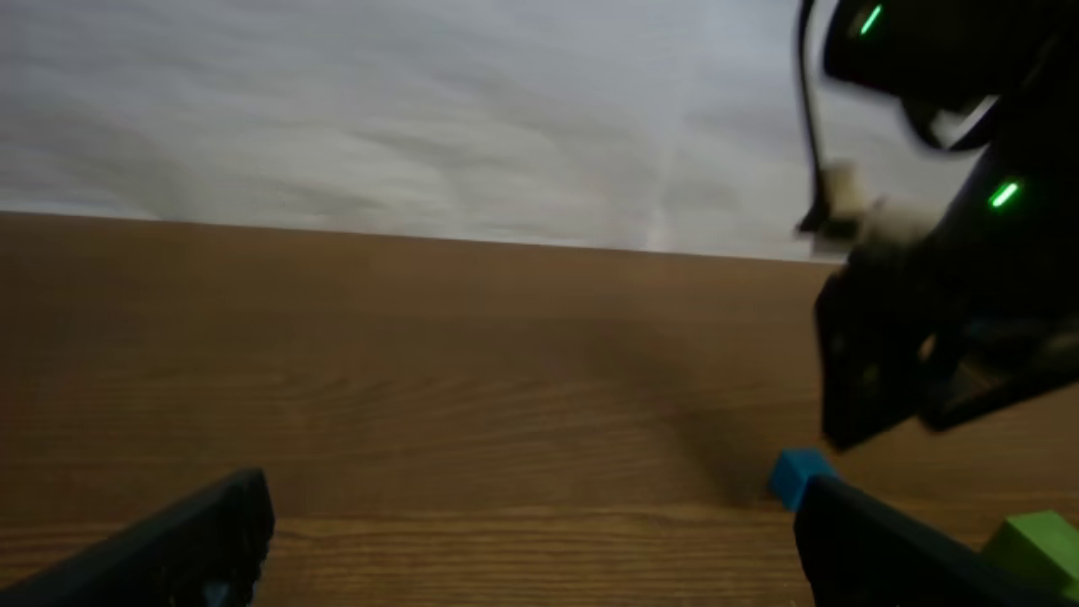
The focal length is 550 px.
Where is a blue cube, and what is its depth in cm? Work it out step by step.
Position in the image: (788, 483)
Edge pixels: (775, 493), (820, 453)
Apparent size = √((820 - 775)² + (493 - 453)²) = 60 px
Real size ≈ 3.9 cm
Depth = focal length · real size / apparent size = 550 · 3.9 / 60 = 35.8 cm
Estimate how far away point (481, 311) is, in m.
0.51
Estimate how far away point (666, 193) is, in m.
0.65
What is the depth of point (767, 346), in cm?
51.4
